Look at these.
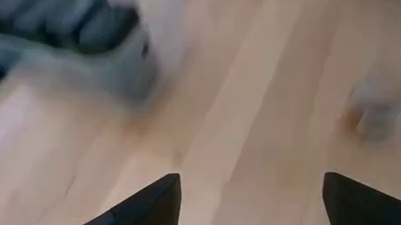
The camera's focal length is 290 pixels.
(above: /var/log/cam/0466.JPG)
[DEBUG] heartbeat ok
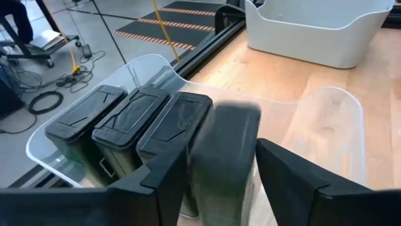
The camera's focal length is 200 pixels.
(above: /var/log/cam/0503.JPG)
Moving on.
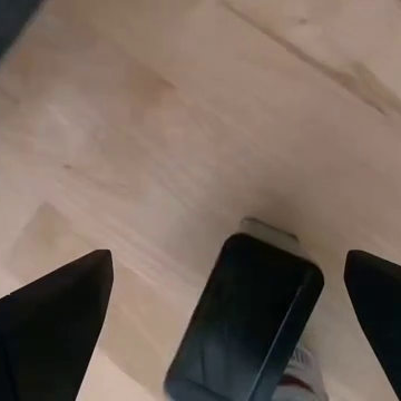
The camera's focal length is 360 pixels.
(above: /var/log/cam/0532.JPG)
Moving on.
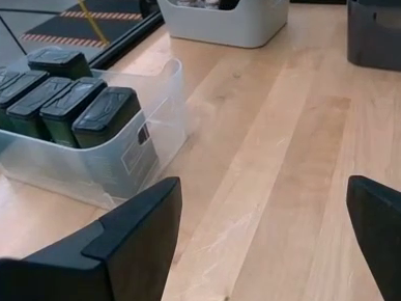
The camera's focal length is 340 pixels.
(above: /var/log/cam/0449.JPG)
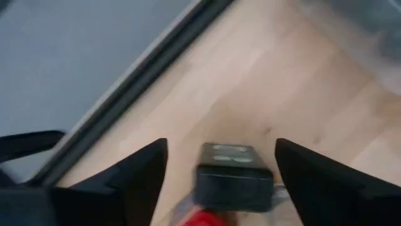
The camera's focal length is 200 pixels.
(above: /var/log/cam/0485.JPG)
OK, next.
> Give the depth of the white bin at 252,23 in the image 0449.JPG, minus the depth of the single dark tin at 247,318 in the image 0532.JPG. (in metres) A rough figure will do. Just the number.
0.36
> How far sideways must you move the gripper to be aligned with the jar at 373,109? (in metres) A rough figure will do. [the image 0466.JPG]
right: 0.13
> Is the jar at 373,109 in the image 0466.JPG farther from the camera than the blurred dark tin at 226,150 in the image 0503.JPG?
yes
